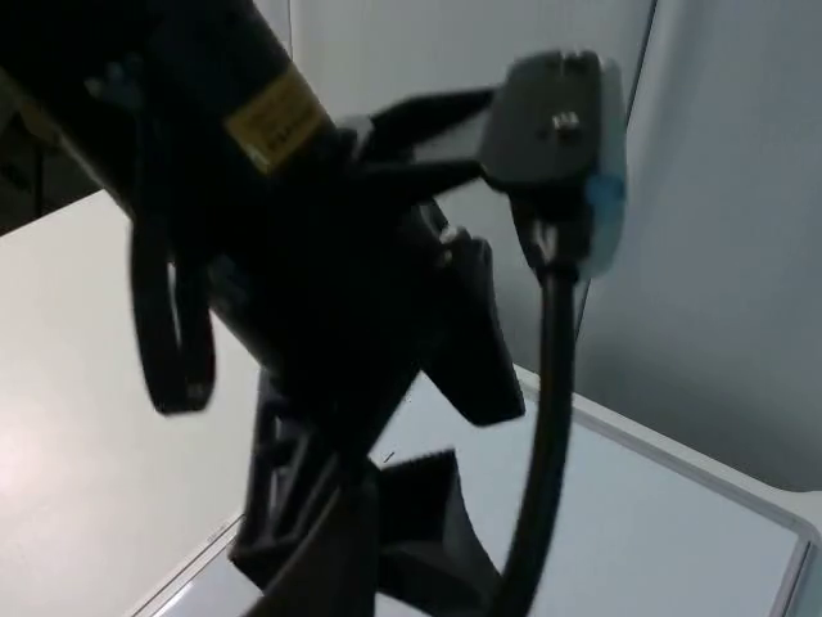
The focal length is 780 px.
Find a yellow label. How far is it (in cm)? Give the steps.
Location: (270, 117)
Opposite edges: (257, 95), (302, 148)
Apparent span = √((302 - 257)² + (148 - 95)²) = 70 px
Physical span ≈ 1.5 cm
Distance = focal length × physical span / apparent span = 780 × 1.5 / 70 = 16.7 cm
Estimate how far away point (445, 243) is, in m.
0.23
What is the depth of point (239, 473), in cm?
67.0
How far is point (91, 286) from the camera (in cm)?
86.5
